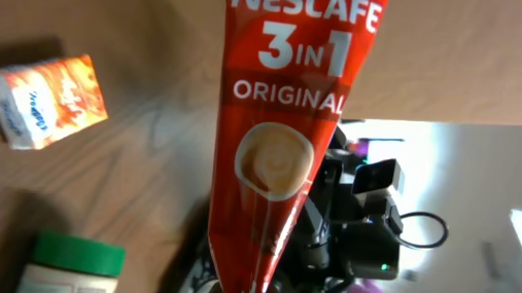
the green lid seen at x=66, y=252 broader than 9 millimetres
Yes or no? Yes.
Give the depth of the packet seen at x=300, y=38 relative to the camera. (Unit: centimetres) About 7.5 centimetres.
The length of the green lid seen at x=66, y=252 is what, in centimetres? I'd say 6.2 centimetres.
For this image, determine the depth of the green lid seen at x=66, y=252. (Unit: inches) The camera is 9.2 inches from the green lid seen at x=66, y=252.
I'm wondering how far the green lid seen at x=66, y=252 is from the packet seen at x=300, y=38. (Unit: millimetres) They're about 222 millimetres apart.
